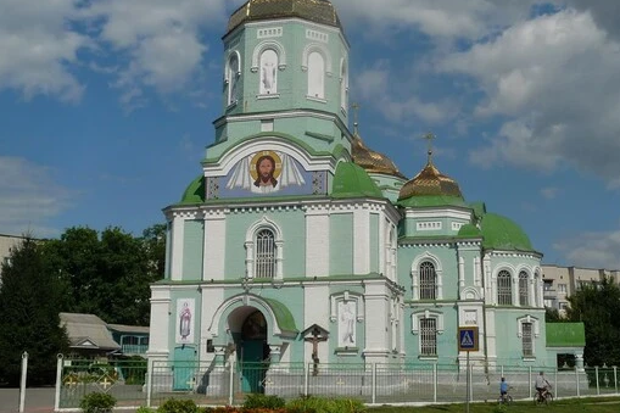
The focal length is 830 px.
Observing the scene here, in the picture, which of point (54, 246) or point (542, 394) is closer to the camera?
point (542, 394)

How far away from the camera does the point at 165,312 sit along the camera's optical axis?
105ft

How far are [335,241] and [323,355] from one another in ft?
13.8

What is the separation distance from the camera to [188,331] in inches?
1236

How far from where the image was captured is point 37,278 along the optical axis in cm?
4123

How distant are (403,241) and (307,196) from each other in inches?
403

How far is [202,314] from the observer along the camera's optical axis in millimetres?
31084

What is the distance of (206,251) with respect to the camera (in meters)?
31.9

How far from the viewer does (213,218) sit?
105 feet

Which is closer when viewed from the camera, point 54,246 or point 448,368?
point 448,368

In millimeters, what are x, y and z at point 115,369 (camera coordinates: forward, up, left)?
(21803, -4280, 5111)

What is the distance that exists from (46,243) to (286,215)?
33.1 m

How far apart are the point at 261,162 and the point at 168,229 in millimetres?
4936

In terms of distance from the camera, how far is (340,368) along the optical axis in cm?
2716

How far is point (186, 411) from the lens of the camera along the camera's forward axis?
55.7 ft

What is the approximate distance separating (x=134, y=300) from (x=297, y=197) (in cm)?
3066

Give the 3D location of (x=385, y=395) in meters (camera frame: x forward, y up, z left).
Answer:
(25.93, -5.88, -2.35)

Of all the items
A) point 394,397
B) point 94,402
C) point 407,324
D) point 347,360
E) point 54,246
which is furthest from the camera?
point 54,246

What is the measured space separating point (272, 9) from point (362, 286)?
1240 centimetres

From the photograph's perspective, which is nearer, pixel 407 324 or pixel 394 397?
pixel 394 397

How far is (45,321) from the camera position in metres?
40.4

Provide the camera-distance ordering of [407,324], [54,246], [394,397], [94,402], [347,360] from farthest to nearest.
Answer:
[54,246] > [407,324] > [347,360] > [394,397] > [94,402]

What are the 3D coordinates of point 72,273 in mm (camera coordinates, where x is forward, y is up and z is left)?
(59110, -4765, 16900)
